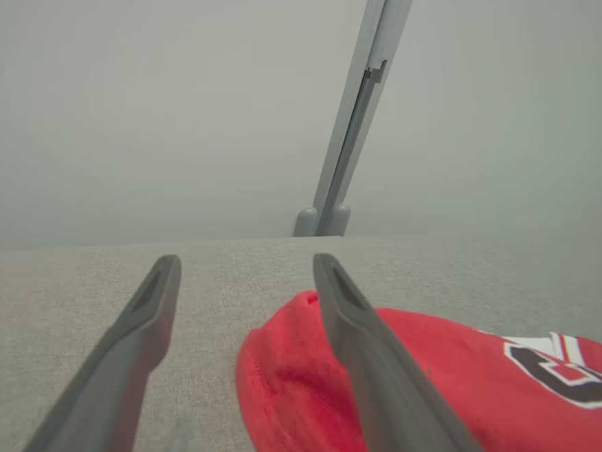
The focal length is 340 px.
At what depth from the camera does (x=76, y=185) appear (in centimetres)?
46.2

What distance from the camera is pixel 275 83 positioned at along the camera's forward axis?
1.658 feet

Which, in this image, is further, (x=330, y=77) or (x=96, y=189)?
(x=330, y=77)

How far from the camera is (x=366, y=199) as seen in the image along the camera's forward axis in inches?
28.10

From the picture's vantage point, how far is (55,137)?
16.46 inches

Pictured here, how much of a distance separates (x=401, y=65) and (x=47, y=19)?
0.501m

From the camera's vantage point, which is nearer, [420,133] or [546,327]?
[546,327]

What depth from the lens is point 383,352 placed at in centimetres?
7.1

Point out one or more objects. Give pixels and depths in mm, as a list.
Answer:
- metal post [354,108]: 593 mm

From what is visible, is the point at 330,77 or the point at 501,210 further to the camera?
the point at 501,210

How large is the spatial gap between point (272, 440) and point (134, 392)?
112mm

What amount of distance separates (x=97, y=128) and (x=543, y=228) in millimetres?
1088

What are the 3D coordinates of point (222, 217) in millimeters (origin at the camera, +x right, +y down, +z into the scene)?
(-142, -15, 595)

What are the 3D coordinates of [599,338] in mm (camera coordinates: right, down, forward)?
(234, 88, 286)

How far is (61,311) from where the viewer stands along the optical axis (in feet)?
0.647

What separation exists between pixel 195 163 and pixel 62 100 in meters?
0.197

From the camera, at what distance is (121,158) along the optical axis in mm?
469

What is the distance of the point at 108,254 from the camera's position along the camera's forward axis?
26.5cm
